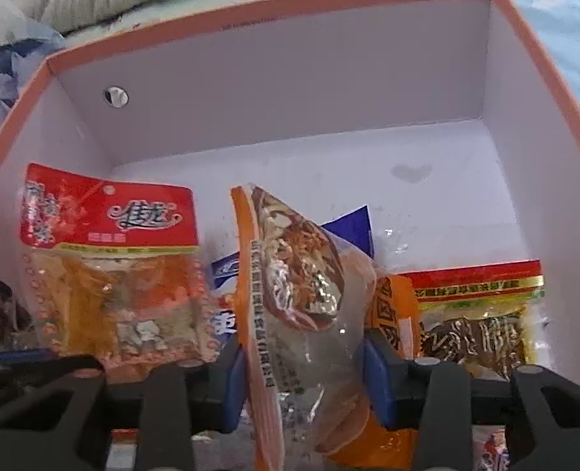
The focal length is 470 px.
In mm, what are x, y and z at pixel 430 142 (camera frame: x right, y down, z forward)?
(97, -65, 314)

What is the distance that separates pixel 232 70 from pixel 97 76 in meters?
0.098

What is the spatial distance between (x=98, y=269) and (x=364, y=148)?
0.643 feet

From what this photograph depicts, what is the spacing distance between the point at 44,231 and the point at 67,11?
448 mm

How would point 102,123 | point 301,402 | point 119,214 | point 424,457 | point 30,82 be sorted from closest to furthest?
1. point 424,457
2. point 301,402
3. point 119,214
4. point 30,82
5. point 102,123

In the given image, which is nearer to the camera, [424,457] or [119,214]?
[424,457]

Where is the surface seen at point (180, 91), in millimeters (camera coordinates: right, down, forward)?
(-76, -99, 310)

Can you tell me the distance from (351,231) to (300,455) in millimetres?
150

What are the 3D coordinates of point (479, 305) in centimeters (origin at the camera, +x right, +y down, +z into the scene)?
(9.6, 3.6, 22.5)

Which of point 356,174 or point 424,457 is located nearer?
point 424,457

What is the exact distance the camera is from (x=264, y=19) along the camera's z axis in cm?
26.4

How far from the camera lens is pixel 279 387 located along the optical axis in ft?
0.397

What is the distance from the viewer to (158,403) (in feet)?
0.253

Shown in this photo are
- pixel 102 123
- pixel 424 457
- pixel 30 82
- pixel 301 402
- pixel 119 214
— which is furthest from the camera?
pixel 102 123

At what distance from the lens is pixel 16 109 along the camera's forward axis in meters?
0.257

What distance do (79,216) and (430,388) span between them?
20.5cm

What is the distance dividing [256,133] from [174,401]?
0.923 ft

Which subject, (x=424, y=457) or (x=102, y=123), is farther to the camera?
(x=102, y=123)

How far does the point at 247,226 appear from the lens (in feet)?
0.466

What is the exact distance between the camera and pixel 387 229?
0.284 m

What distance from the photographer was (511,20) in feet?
0.699

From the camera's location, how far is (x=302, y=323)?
4.98 inches

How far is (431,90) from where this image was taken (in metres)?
0.300
